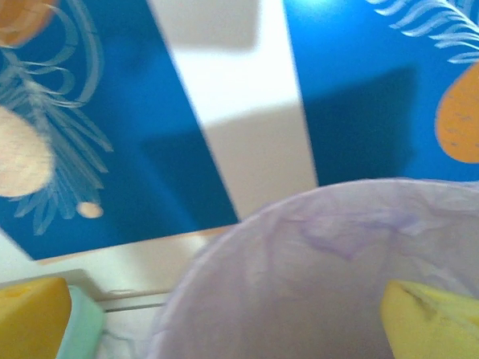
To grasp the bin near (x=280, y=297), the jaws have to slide right.
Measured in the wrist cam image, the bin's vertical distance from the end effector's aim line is 14.2 cm down.
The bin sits 27.5 cm from the camera.
